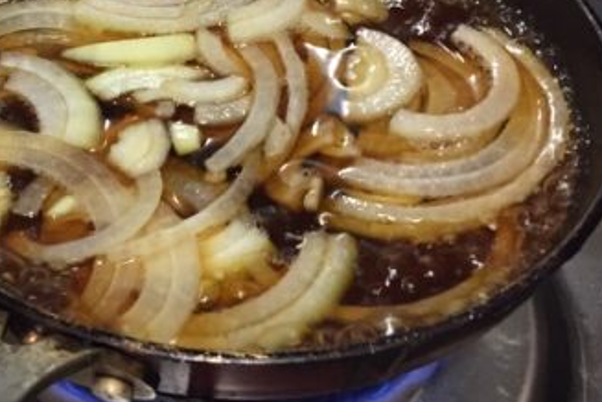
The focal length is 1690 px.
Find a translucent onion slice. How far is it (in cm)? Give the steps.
Location: (477, 203)
Endpoints: (367, 235), (567, 109)
Size in the image = √((567 - 367)² + (235 - 109)²) = 236 px
True size ≈ 7.8 cm
Distance from the camera = focal length × true size / size in the image = 1690 × 7.8 / 236 = 55.9 cm
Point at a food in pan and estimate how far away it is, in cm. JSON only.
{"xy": [234, 128], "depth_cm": 59.5}
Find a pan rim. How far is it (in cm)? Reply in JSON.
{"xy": [293, 354], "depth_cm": 46.7}
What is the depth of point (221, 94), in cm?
60.1
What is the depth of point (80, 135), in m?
0.588
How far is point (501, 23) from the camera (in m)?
0.619
